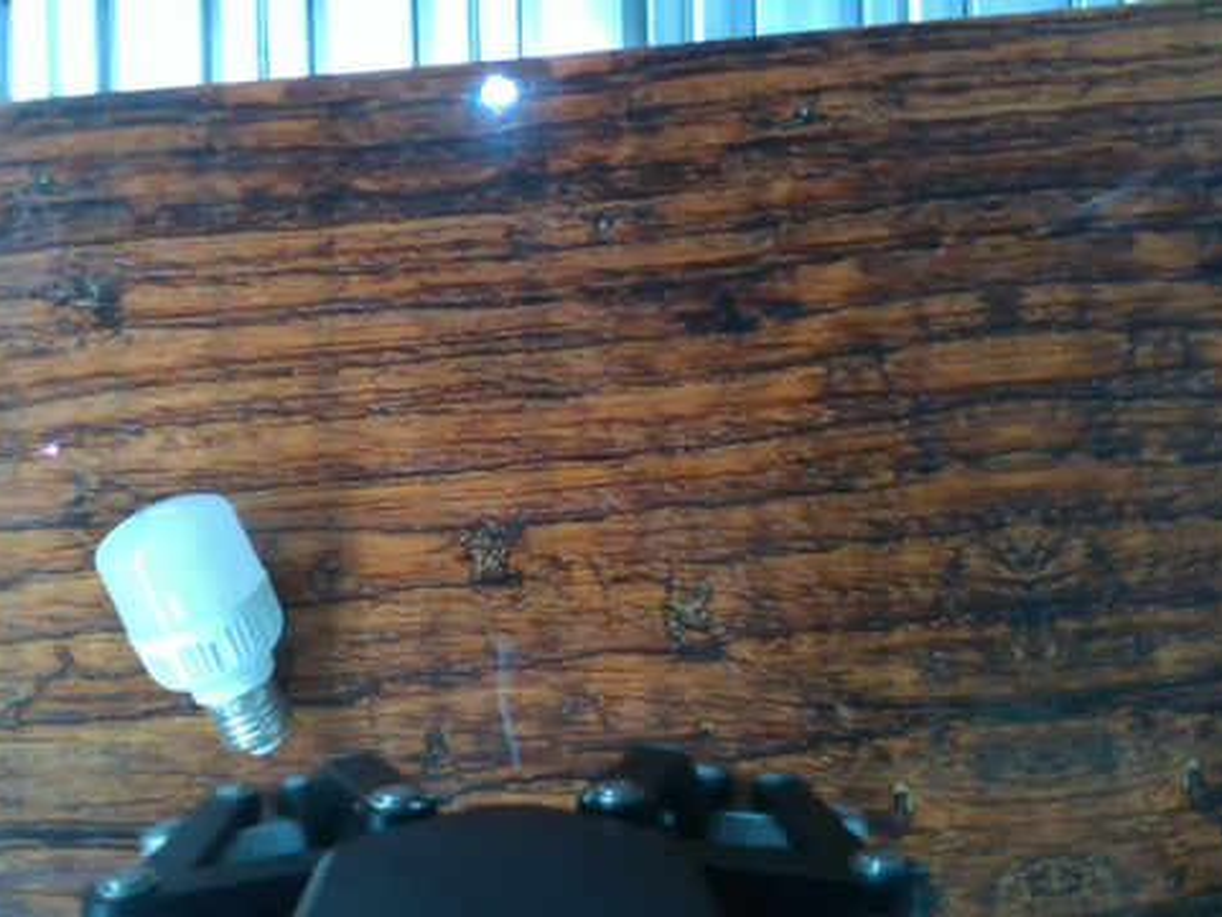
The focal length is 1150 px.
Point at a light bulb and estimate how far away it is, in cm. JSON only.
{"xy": [179, 569], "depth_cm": 38.1}
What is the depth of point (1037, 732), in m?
0.421
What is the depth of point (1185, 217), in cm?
42.4
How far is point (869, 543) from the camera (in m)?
0.425
